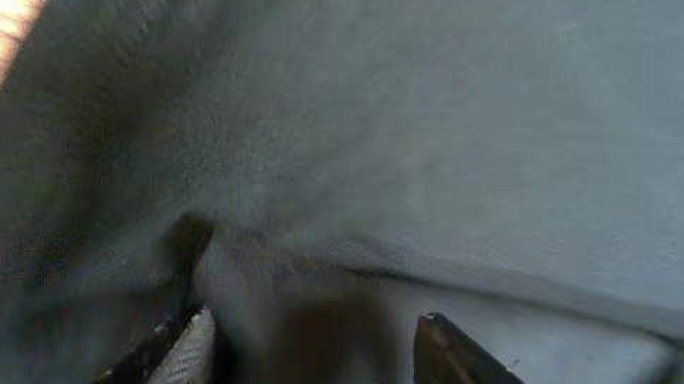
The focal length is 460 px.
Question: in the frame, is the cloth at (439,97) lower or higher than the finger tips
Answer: higher

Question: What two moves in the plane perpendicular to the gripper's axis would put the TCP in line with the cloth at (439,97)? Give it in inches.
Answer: right by 1.4 inches and up by 1.3 inches

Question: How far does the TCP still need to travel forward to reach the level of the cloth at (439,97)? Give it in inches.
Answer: 2.3 inches

